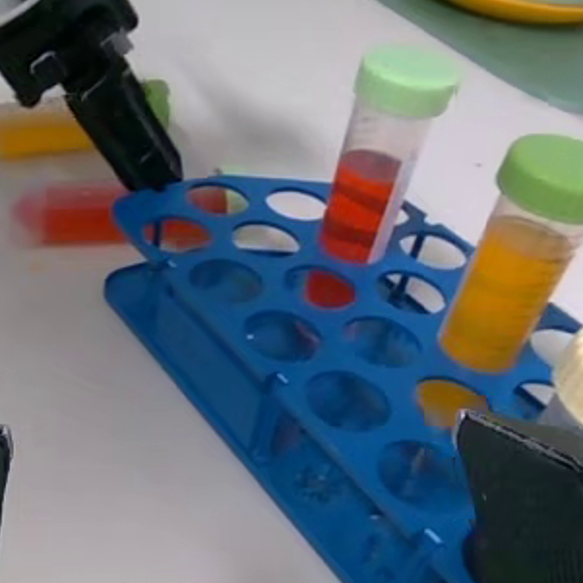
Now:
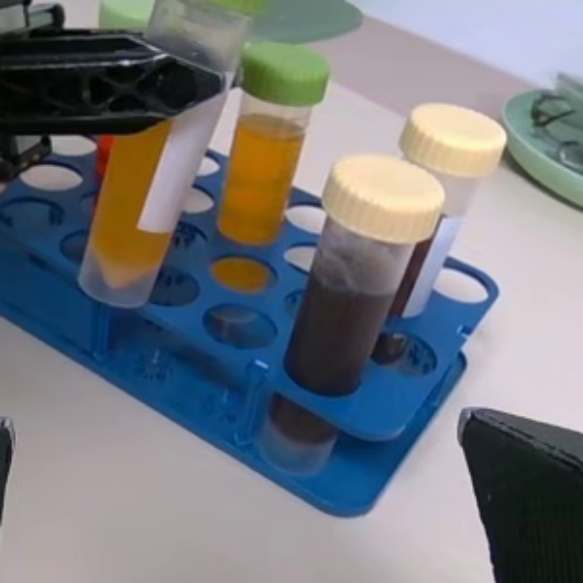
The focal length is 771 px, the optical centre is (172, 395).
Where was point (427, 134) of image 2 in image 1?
out of view
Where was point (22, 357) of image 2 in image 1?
[179, 434]
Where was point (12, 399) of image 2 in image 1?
[151, 482]
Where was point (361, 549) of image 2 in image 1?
out of view
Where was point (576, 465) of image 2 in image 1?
on the gripper
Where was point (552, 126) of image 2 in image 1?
out of view
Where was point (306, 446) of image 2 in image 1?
out of view
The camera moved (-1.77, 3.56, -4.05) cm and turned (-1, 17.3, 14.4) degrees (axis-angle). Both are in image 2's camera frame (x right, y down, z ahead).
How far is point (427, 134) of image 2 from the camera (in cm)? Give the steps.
In image 1: out of view, so can't triangulate
Depth ≈ 26.8 cm
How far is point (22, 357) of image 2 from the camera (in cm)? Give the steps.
In image 1: (179, 434)
Lens distortion: small
Without the rotation = (179, 434) rotated by (1, -17.3, -14.4) degrees = (-49, 449)
Shift in y = 449 − 357 = 92 px
Pixels from centre = 449 − 395 = 54 px
Depth = (focal length × move down − pixels from centre × move ahead) / shift = (771 × 3.56 − 54 × (-4.05)) / 92 = (2744.76 − (-218.7)) / 92 = 2963.46 / 92 = 32.2 cm
